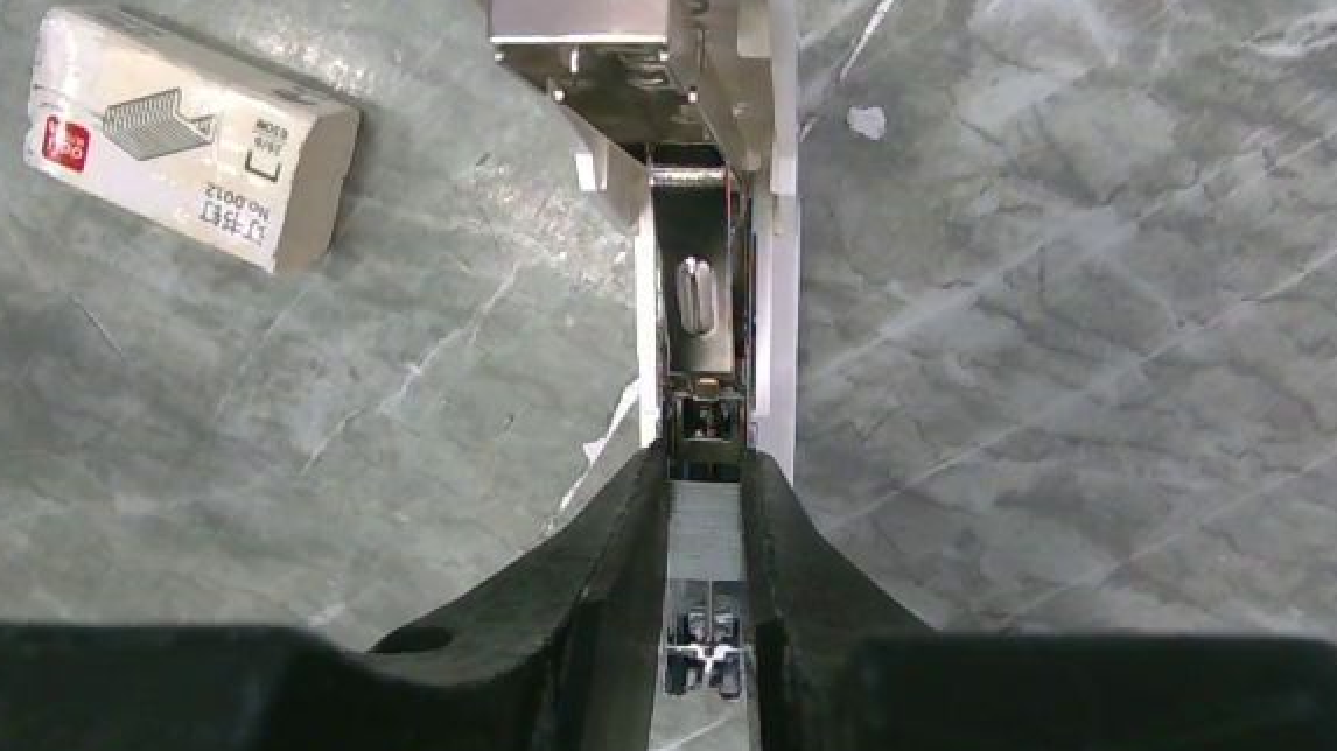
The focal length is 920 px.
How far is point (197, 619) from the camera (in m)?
0.217
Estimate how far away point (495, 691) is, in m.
0.050
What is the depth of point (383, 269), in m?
0.186
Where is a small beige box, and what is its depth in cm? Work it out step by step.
Location: (222, 150)
Endpoints: (150, 219), (218, 53)
Size in pixels = √((218 − 150)² + (219 − 53)²) = 179 px
Physical size ≈ 3.4 cm
Distance from the camera = focal length × physical size ÷ size in pixels = 920 × 3.4 ÷ 179 = 17.5 cm
